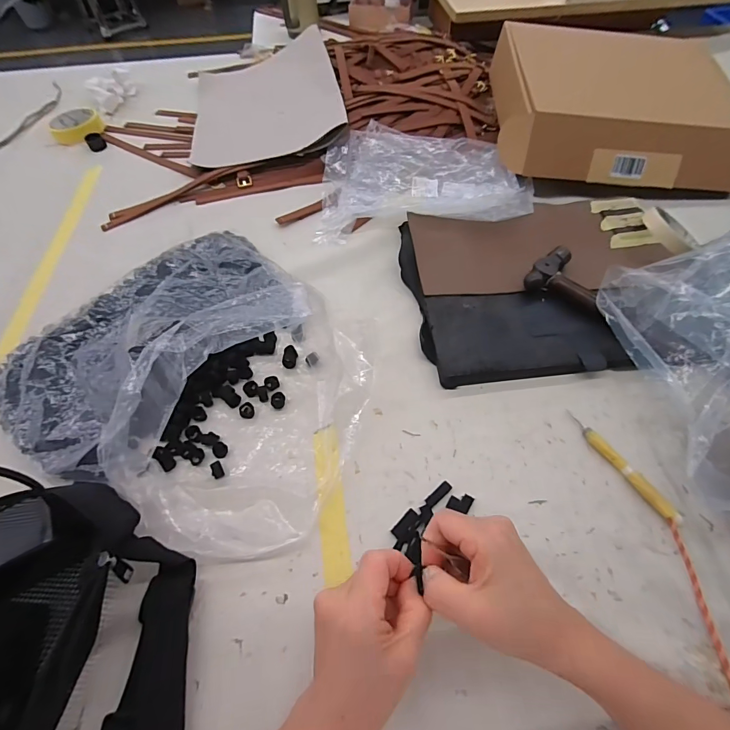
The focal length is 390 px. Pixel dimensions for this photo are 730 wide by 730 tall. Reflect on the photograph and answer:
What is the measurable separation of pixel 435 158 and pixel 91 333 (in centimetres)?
55.0

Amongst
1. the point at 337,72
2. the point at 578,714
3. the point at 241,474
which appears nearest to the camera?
the point at 578,714

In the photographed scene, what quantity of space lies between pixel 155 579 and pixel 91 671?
2.81 inches

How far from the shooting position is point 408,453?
0.39 meters

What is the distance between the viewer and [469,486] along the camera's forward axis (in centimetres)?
37.1

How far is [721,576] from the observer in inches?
13.10

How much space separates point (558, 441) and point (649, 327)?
0.17 meters

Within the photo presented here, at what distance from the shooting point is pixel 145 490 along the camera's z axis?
1.192ft

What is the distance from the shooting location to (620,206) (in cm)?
56.4

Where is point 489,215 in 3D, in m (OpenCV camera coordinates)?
(0.174, -0.208, 0.544)

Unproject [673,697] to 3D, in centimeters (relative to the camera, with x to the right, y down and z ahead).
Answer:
(18.1, 19.5, 22.5)

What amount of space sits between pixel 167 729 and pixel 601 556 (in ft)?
1.19

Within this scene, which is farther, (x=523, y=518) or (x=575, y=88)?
(x=575, y=88)

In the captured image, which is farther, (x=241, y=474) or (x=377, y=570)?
(x=241, y=474)

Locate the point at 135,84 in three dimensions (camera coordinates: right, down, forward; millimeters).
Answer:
(-474, -579, 819)

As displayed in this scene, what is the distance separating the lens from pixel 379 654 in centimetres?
22.1

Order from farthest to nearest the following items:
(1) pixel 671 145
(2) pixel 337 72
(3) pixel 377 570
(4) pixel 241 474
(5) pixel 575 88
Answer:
(2) pixel 337 72
(5) pixel 575 88
(1) pixel 671 145
(4) pixel 241 474
(3) pixel 377 570

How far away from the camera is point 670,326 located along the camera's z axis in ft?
1.36

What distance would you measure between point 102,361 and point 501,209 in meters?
0.52

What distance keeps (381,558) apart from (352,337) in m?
0.23

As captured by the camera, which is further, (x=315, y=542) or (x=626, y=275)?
(x=626, y=275)

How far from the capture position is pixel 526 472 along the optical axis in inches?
14.93

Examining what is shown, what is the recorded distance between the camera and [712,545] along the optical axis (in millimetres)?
346
